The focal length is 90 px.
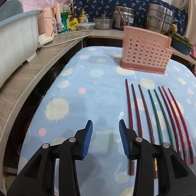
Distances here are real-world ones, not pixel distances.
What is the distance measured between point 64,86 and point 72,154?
0.688 feet

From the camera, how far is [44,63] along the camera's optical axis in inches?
8.62

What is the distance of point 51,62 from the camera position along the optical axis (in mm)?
230

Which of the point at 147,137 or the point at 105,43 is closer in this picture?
the point at 147,137

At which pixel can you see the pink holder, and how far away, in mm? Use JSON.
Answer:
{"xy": [147, 53], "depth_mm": 239}

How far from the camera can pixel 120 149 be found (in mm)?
143

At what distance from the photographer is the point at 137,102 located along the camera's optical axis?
0.673ft

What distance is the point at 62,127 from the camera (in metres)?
0.172

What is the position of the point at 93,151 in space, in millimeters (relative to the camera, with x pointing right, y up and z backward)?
(-9, -93, -143)

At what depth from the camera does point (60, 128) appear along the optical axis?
171 millimetres

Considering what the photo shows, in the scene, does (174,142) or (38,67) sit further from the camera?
(38,67)

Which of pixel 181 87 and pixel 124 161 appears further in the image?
pixel 181 87

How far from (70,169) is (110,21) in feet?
3.022

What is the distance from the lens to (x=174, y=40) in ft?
1.644

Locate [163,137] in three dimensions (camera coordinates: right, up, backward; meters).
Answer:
(0.135, -0.083, -0.145)

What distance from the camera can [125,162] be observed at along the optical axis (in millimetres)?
127

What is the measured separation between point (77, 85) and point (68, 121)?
106 mm

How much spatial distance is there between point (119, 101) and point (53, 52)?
0.269 m
